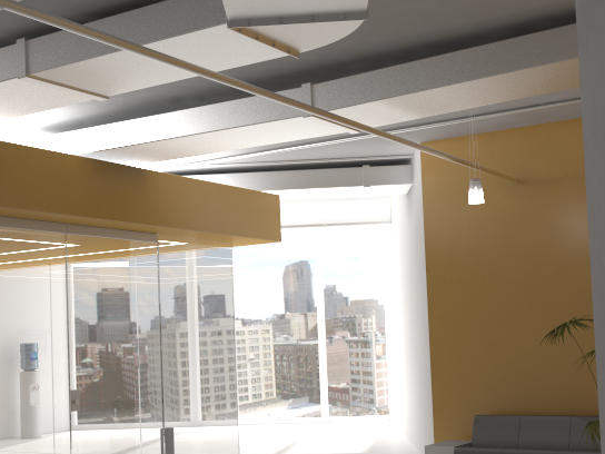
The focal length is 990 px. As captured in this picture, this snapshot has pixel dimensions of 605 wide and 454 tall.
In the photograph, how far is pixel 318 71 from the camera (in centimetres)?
1009

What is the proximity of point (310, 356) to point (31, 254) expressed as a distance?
450 inches

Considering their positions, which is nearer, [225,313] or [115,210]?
[115,210]

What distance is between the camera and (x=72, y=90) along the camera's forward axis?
873 centimetres

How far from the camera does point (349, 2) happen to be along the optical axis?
6933 mm

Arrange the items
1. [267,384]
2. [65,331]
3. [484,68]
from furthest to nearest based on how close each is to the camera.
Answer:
[267,384], [65,331], [484,68]

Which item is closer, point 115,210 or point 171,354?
point 115,210

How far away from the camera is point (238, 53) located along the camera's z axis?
797 centimetres

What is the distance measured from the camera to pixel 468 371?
1335 cm

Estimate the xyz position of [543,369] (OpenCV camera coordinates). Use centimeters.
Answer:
(309, 185, 1284)

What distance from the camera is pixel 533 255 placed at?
13.0 metres

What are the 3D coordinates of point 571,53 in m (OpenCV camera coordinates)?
(2.24, -1.44, 8.54)

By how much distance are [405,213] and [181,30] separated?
9477mm

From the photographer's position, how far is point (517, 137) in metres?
13.3

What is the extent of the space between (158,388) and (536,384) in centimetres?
490

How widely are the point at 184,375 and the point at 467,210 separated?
4.44 meters

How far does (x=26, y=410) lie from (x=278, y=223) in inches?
207

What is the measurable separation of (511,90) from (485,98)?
301 mm

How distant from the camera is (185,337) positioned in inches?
523

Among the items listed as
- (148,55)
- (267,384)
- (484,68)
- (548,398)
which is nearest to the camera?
(148,55)

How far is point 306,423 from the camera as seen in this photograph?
2146cm

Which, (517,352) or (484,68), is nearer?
(484,68)

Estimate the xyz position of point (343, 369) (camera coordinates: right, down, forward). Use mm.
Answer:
(889, 3143, 21630)
